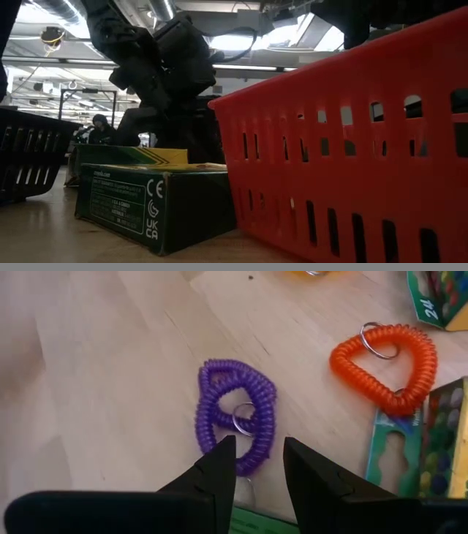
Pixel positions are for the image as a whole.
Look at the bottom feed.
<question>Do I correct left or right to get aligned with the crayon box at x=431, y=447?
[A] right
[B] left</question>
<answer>[A] right</answer>
